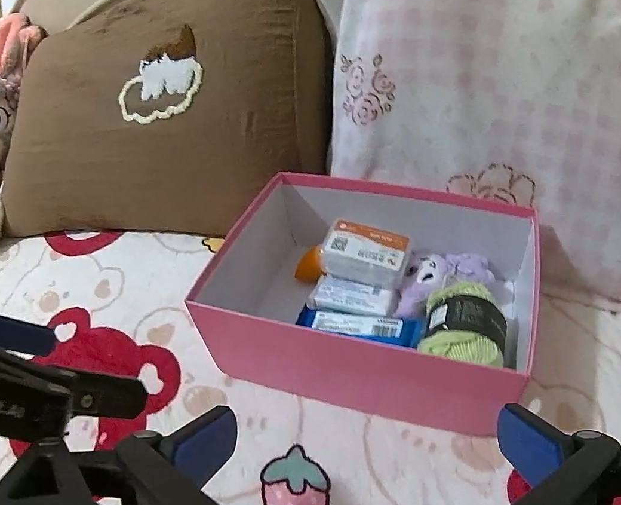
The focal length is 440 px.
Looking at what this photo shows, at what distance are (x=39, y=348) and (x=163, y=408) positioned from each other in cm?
22.7

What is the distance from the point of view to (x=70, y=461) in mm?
73

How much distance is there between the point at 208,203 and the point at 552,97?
415 mm

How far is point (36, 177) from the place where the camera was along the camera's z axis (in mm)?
638

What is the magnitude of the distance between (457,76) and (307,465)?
1.260ft

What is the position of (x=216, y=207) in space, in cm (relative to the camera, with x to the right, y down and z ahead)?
(-12.0, -5.9, 56.1)

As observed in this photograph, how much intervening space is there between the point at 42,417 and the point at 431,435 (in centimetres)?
32.1

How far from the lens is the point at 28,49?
70.8 cm

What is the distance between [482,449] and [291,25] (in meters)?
0.469

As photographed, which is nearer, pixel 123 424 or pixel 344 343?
pixel 344 343

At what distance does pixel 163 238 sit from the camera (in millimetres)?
614

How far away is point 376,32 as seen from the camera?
0.401 m

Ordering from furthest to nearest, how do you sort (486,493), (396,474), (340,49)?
(340,49) > (396,474) > (486,493)

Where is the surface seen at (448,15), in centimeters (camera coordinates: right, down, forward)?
(12.1, -22.8, 36.4)

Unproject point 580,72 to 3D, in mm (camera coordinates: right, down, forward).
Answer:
(240, -177, 333)

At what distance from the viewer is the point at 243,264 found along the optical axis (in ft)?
1.488

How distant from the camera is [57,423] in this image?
127 millimetres

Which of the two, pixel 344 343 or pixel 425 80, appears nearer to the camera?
pixel 344 343

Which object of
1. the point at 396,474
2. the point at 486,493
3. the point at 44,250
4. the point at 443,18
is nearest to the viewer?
the point at 486,493

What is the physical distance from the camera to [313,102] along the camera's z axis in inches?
19.77

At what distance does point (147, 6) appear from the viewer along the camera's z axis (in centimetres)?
54.4

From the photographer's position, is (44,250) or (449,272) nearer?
(449,272)

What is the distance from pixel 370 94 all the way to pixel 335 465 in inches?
14.00
